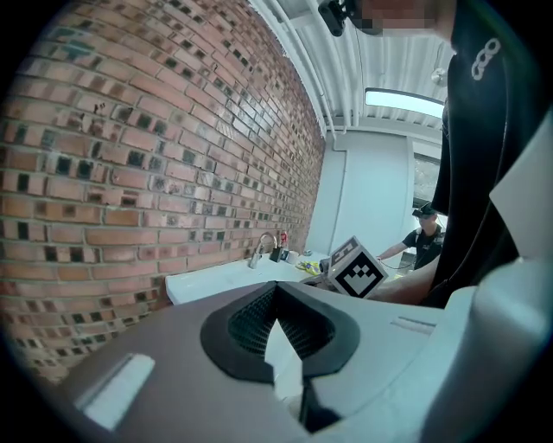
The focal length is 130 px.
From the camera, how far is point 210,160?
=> 0.48 m
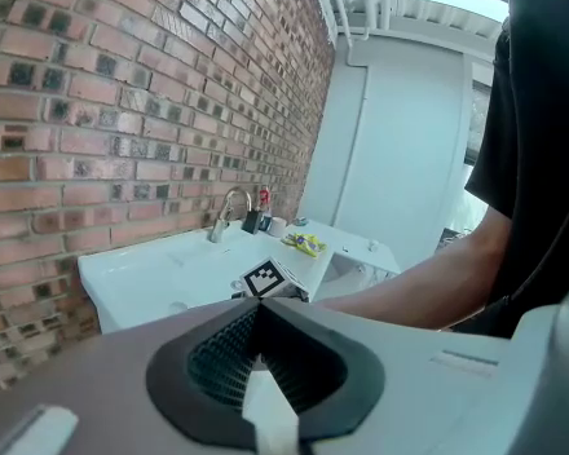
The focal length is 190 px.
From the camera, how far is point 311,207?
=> 2.05 m
